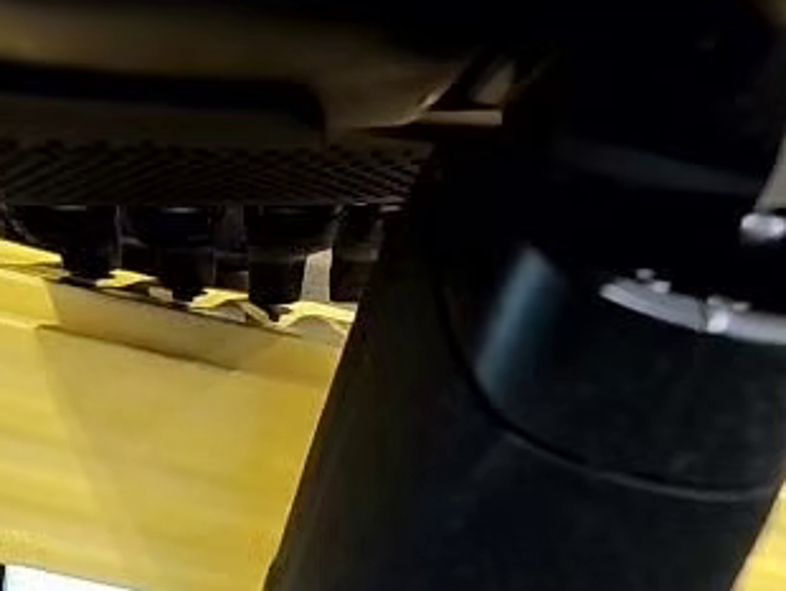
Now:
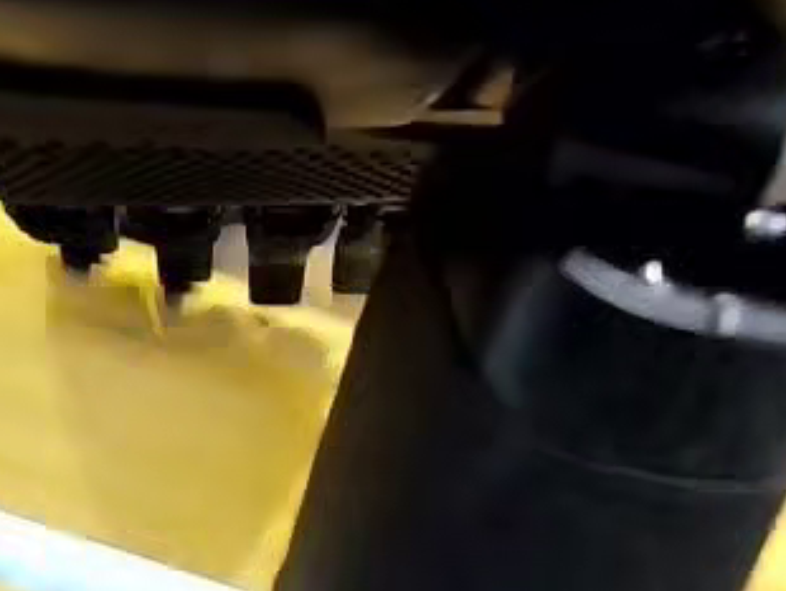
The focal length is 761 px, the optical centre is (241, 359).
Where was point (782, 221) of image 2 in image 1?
on the gripper
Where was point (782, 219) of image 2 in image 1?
on the gripper
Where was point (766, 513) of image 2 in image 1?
on the gripper
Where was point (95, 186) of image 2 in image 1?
on the gripper
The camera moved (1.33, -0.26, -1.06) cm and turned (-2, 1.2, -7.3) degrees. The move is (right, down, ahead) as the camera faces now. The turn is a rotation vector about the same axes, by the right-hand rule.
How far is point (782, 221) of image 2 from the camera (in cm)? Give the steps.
Match in image 1: it moves with the camera, so can't triangulate
Estimated depth ~ 5.9 cm
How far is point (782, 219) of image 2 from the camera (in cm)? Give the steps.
Match in image 1: it moves with the camera, so can't triangulate
Estimated depth ~ 5.9 cm
